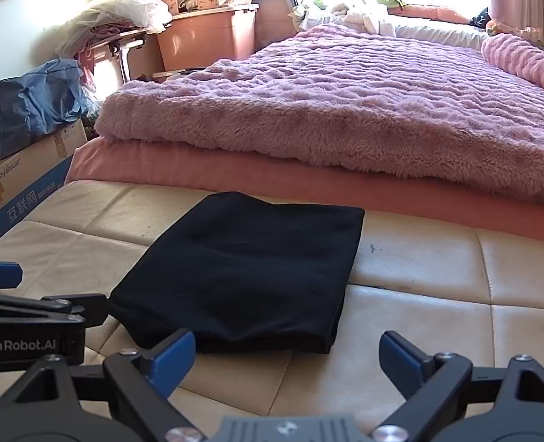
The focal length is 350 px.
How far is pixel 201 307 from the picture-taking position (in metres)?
0.341

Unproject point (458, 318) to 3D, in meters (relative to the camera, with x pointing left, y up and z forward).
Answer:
(-0.196, -0.099, 0.319)

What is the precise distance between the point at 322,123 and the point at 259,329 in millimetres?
366

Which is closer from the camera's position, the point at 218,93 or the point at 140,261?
the point at 140,261

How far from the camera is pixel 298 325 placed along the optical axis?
0.312 meters

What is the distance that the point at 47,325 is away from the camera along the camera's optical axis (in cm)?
13.6

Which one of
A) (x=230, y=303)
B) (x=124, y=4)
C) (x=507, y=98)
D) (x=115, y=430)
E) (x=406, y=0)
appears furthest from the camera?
(x=406, y=0)

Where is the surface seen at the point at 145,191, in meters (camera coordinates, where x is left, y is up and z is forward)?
(0.237, 0.059, 0.622)

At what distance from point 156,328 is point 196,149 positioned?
1.325 feet

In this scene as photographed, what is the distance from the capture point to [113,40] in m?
1.421

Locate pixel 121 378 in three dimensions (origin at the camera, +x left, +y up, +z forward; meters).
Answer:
(0.037, -0.037, 0.073)

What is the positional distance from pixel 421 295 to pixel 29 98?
1448 mm

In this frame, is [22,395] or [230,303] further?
[230,303]

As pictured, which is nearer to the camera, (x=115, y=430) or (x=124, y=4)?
(x=115, y=430)

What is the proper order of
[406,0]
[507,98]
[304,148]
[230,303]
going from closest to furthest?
[230,303] < [304,148] < [507,98] < [406,0]

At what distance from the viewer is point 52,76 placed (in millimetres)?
1172

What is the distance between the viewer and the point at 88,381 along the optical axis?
7.6 centimetres

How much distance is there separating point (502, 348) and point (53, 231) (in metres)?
0.691

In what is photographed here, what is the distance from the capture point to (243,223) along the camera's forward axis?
1.514 feet

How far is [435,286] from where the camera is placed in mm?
361

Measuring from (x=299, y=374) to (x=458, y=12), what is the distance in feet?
8.912

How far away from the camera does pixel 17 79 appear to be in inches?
39.65

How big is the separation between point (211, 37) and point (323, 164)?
1604mm
